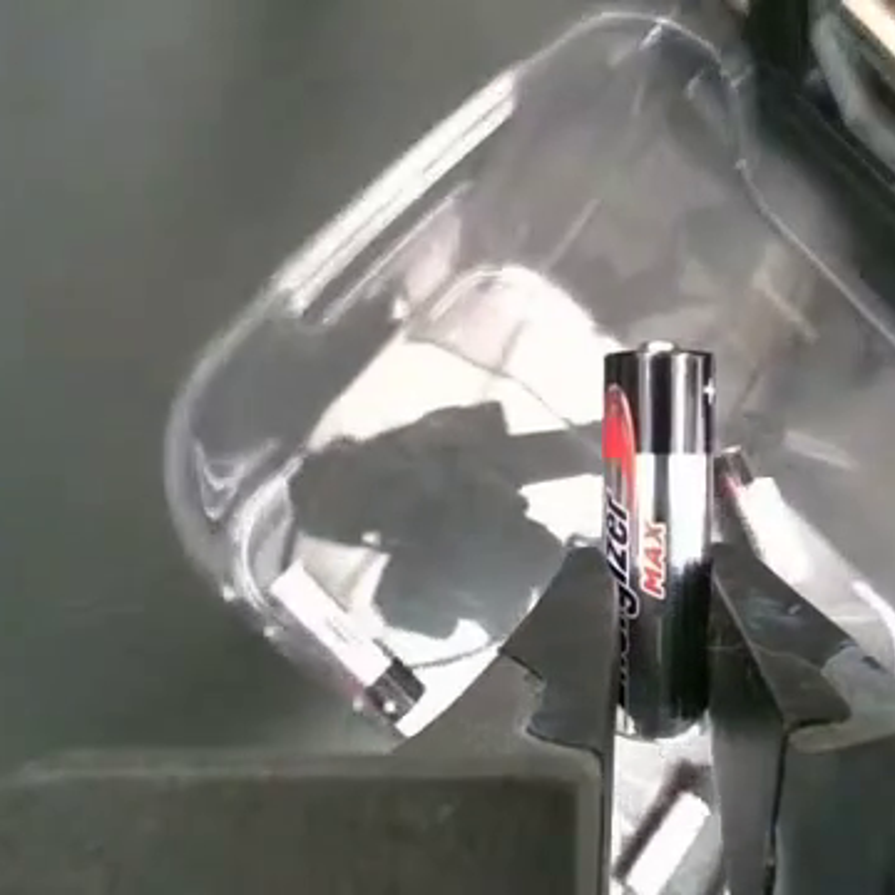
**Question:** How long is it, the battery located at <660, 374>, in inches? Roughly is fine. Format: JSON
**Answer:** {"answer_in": 2}

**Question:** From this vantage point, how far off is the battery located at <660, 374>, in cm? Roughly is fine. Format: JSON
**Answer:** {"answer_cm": 11}

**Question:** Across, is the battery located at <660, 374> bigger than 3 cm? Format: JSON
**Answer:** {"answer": false}

